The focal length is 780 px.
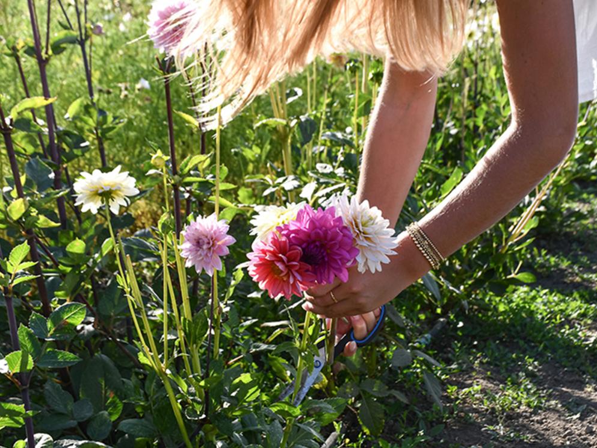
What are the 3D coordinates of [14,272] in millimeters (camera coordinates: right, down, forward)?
(-455, 78, 1260)

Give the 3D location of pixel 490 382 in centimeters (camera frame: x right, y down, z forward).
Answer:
(54, 45, 219)

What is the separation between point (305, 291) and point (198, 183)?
54 centimetres

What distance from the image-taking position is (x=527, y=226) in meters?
2.58

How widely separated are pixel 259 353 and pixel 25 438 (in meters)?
0.66

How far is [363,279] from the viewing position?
1.23 m

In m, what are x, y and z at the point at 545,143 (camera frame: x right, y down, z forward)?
(0.36, -0.12, 1.13)

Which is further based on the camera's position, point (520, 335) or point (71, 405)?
point (520, 335)

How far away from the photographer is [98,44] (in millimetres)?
4380

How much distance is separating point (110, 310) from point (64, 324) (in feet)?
1.00

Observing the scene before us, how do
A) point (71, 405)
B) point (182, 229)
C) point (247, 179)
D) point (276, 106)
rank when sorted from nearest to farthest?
point (71, 405) → point (182, 229) → point (247, 179) → point (276, 106)

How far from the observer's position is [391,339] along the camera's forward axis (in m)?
1.90

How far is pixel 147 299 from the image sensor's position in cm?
187

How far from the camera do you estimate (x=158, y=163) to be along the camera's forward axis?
1192 mm

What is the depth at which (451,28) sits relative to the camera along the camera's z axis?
54.0 inches

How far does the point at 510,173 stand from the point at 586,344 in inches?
57.5

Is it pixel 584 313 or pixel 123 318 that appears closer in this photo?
pixel 123 318

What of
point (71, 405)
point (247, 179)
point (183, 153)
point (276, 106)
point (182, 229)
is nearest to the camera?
point (71, 405)

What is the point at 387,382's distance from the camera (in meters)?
2.10

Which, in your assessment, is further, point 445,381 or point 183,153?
point 183,153

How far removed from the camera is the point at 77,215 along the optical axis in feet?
6.28

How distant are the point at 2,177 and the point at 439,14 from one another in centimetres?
186

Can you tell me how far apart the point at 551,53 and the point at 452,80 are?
2.91m
